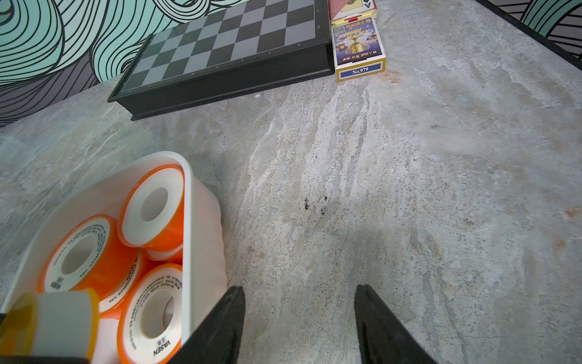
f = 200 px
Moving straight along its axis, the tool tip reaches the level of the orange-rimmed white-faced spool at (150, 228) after 0.07 meters.
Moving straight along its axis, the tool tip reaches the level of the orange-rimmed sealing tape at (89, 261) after 0.06 meters.
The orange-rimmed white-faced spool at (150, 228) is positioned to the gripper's left.
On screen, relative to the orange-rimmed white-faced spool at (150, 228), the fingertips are lower.
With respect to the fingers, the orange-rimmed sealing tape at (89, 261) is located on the left.
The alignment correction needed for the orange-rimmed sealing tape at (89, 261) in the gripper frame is 0.17 meters to the left and 0.04 meters down.
